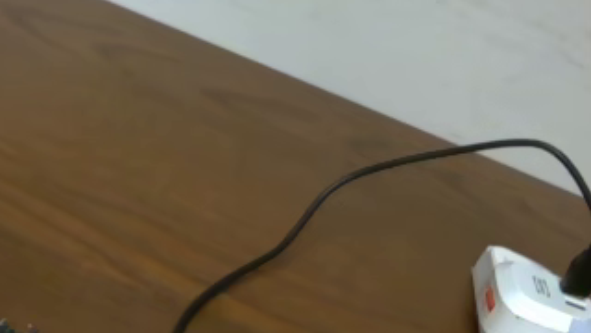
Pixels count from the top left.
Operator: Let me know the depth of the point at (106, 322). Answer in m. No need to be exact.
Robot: 0.30 m
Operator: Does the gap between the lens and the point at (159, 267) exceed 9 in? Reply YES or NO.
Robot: YES
